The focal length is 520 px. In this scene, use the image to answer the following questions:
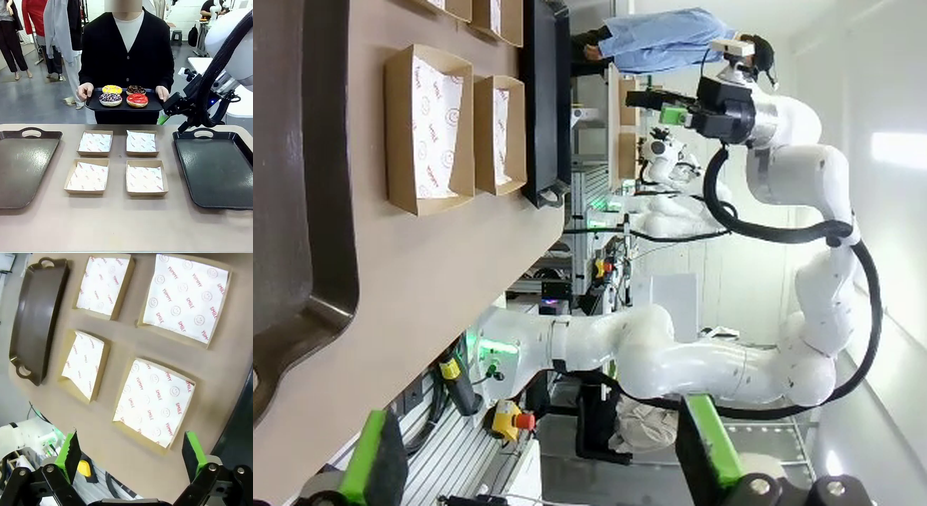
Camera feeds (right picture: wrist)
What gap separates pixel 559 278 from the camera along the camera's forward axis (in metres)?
2.697

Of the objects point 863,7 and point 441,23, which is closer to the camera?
point 441,23

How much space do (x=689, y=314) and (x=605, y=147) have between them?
3.264ft

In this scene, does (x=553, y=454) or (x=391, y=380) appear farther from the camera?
(x=553, y=454)

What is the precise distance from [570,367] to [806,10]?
4426 mm

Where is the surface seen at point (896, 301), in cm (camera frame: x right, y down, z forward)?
(203.3, 32.4, 299.9)

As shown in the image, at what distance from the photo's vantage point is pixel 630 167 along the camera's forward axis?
2.658 meters

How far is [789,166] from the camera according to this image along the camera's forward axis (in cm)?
75.0

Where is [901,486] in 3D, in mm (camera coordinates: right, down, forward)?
(1925, 1416, 2524)

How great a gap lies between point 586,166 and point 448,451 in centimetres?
204.5

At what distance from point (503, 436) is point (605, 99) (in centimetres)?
198.9

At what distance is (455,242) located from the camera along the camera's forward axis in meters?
0.570

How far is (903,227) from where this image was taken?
2.965m

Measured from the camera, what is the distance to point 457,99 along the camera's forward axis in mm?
515

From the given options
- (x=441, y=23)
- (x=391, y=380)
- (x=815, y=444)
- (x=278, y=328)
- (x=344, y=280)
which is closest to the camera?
(x=278, y=328)

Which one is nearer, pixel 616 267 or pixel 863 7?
pixel 616 267

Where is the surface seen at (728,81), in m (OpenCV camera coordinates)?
(0.204, -0.246, 0.704)

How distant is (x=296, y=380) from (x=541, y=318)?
0.762 metres

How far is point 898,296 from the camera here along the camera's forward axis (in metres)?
2.983

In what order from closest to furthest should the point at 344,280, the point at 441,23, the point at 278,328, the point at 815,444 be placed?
1. the point at 278,328
2. the point at 344,280
3. the point at 441,23
4. the point at 815,444

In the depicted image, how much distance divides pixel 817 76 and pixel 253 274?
16.692 feet

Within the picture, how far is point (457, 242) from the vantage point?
0.576m

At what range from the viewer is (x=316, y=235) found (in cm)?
31.1
